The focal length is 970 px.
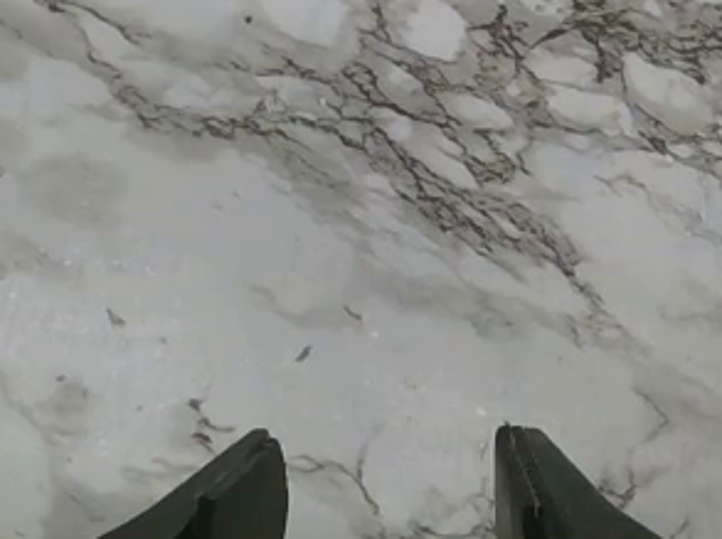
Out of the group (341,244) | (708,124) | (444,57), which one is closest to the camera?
(341,244)

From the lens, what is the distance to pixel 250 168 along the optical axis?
0.980 ft

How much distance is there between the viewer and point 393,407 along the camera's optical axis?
297 millimetres

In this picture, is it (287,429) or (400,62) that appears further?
(400,62)

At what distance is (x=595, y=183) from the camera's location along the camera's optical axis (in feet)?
1.082

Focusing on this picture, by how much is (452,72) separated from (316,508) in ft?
0.484

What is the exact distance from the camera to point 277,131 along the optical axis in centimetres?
30.3

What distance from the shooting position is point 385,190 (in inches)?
12.16

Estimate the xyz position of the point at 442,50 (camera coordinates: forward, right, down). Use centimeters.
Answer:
(32.3, 2.7, -7.2)

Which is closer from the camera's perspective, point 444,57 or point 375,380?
point 375,380

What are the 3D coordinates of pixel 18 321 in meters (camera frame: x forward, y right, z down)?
(0.274, -0.094, 0.015)

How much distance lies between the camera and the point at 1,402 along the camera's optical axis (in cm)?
26.9

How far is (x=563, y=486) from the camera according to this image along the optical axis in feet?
0.364

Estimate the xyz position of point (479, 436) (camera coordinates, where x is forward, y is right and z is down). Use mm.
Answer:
(303, 38, 53)

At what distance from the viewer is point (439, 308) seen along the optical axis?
1.007 ft

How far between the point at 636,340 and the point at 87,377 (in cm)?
17.7

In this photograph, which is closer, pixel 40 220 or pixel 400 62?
pixel 40 220

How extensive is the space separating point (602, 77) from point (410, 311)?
4.40 inches

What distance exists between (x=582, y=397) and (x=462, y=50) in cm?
12.2

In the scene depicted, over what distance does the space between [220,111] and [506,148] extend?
0.309ft

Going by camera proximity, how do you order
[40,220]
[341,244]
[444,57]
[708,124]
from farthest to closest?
[708,124], [444,57], [341,244], [40,220]

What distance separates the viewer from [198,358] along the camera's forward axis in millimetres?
285

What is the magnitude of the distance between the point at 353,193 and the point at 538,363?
81mm
